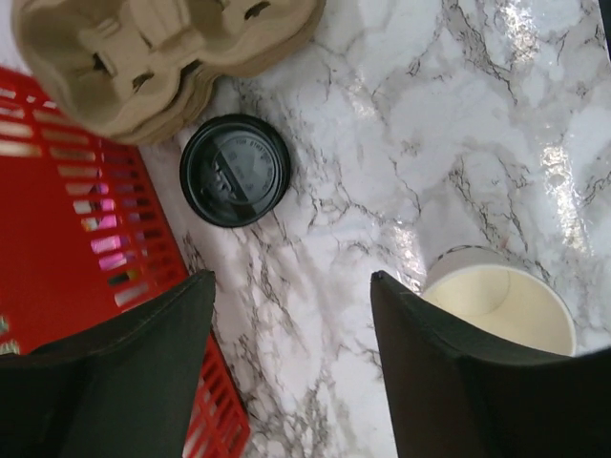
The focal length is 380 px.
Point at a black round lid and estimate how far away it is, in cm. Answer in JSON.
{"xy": [236, 159], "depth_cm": 32.5}
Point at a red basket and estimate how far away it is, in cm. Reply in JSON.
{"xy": [90, 250], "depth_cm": 28.2}
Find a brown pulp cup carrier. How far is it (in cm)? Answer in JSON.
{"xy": [130, 67], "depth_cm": 30.2}
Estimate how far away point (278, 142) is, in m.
0.311
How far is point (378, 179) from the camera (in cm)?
31.9
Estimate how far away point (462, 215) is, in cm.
30.4
